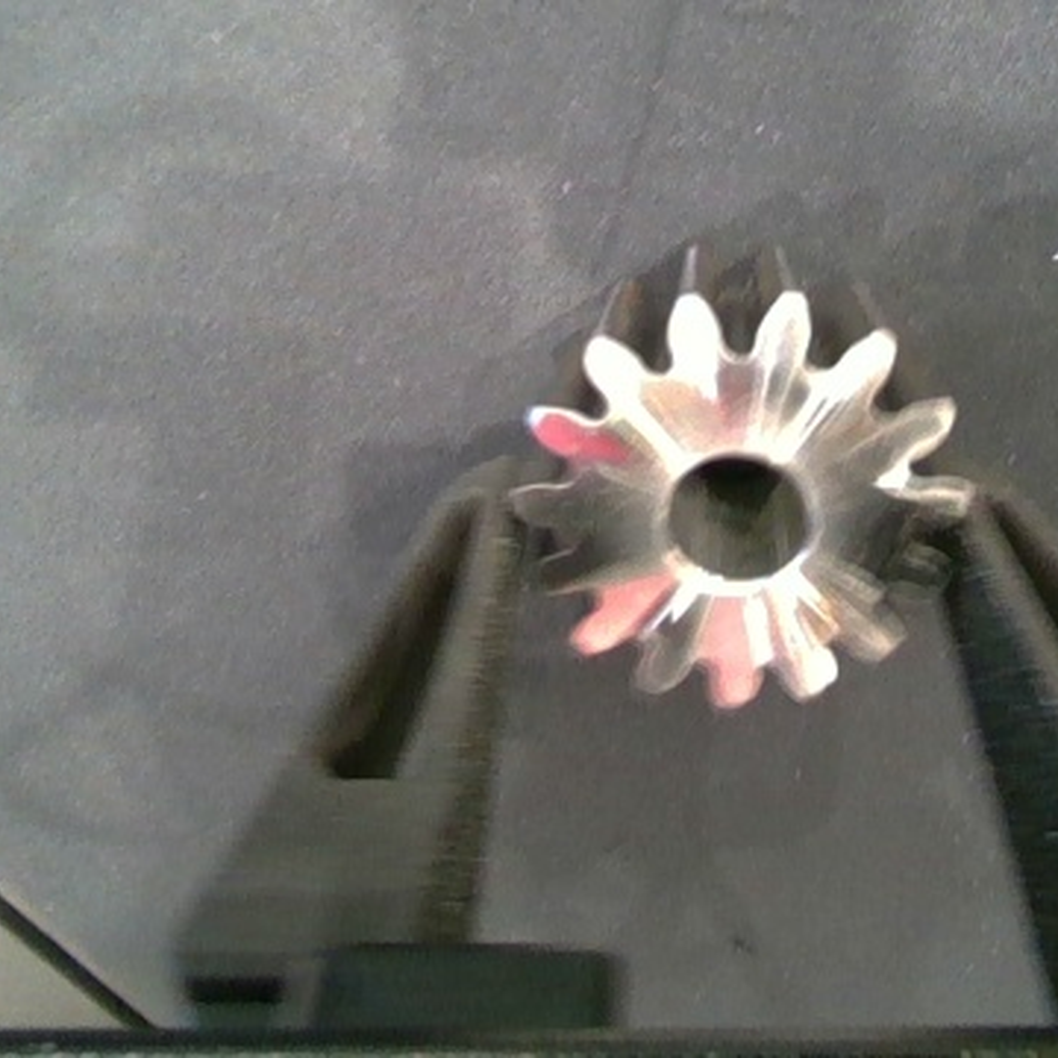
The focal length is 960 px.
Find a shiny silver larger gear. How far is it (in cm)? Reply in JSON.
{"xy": [747, 430], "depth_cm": 9.7}
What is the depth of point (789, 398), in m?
0.096
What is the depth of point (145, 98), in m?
0.117
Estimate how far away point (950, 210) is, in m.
0.116
